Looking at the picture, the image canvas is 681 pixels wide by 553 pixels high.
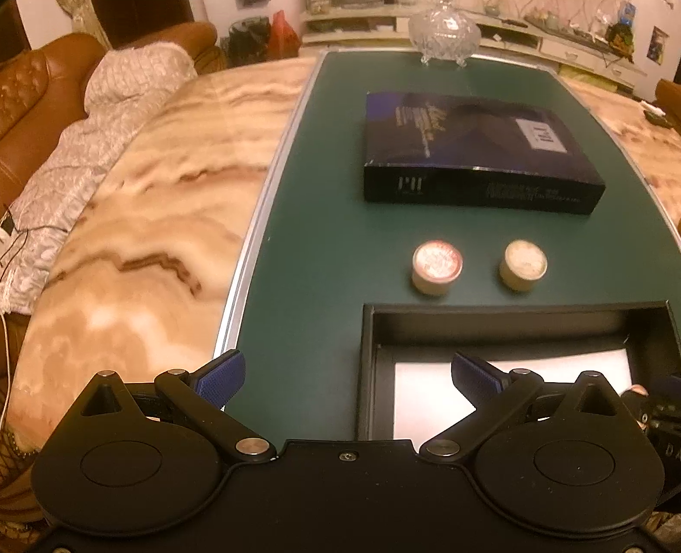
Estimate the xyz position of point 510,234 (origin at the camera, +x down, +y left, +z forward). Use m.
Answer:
(-0.041, -0.167, 0.286)

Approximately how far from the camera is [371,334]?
0.184 metres

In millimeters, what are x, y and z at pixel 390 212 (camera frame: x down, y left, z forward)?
(-63, -49, 312)

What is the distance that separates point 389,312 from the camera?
0.191 meters

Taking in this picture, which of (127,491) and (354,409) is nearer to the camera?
(127,491)

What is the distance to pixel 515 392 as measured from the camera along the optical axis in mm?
80

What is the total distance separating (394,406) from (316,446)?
164 millimetres

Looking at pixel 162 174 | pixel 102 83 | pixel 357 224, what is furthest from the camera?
pixel 102 83

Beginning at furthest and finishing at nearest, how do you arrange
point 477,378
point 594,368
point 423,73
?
point 423,73
point 594,368
point 477,378

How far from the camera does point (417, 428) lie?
7.90 inches

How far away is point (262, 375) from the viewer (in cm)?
23.4

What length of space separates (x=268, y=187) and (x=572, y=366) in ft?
1.149

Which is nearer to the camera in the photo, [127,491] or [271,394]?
[127,491]

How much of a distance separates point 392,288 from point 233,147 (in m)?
0.326

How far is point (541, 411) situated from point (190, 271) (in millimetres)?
318

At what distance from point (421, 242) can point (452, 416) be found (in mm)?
156

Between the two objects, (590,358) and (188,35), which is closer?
(590,358)

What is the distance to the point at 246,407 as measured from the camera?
22.1 centimetres

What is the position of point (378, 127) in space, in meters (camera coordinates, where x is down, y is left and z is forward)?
(-0.158, -0.040, 0.316)

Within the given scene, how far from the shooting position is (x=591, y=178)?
10.21 inches

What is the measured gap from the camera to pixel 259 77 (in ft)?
1.922

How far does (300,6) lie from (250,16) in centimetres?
34.4

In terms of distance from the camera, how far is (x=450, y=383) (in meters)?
0.215
